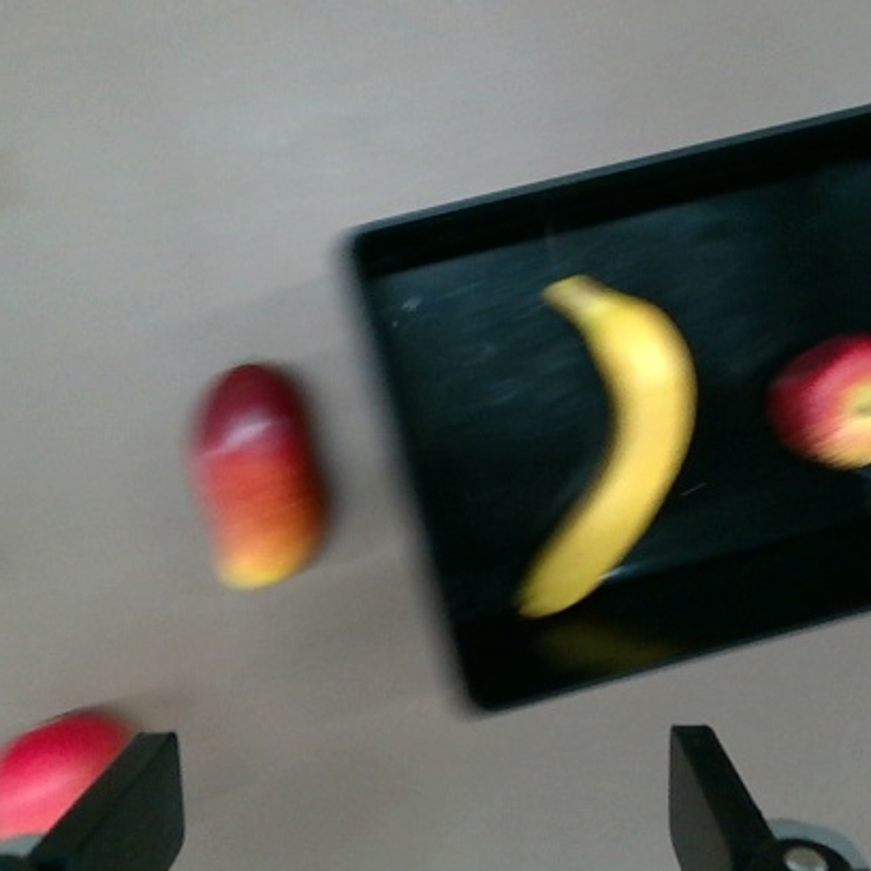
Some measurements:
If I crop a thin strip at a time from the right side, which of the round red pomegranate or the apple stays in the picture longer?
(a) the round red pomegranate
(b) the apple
(a) the round red pomegranate
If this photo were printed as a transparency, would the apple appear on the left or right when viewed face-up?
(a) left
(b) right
(b) right
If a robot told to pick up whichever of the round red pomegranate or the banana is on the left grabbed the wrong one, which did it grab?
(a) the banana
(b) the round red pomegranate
(a) the banana
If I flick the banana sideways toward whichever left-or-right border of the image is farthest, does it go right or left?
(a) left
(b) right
(a) left
